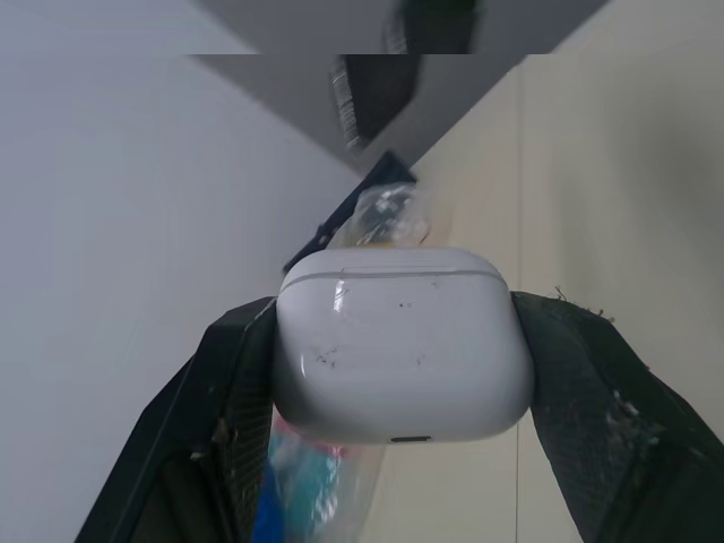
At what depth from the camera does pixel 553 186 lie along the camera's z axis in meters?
0.401

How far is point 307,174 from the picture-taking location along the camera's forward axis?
83.5 cm

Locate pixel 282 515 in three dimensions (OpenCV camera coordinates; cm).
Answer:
(-6.6, 19.9, 36.5)

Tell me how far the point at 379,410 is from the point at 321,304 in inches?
0.95

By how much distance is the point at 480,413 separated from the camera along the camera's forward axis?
0.080m

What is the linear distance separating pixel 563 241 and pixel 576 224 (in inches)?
0.63

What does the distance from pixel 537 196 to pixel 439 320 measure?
14.52 inches

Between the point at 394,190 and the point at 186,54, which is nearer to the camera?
the point at 394,190

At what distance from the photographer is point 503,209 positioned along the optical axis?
18.00 inches

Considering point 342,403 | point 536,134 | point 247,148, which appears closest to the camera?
point 342,403

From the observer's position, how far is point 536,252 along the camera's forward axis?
0.367 m

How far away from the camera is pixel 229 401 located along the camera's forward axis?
0.208 feet

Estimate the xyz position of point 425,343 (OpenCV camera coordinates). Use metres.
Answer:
(0.012, 0.013, 0.085)

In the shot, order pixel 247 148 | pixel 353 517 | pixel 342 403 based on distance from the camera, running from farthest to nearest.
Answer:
pixel 247 148, pixel 353 517, pixel 342 403

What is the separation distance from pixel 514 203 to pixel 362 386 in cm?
40.9

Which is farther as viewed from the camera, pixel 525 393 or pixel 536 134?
pixel 536 134

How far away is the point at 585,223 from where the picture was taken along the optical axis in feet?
1.100

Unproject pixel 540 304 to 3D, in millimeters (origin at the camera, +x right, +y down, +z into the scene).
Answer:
(36, 6, 89)

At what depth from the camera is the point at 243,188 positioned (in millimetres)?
779

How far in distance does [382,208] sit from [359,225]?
0.039 metres

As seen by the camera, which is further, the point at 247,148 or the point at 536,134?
the point at 247,148

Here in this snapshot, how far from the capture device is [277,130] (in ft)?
2.743

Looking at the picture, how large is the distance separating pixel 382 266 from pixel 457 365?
0.027 metres
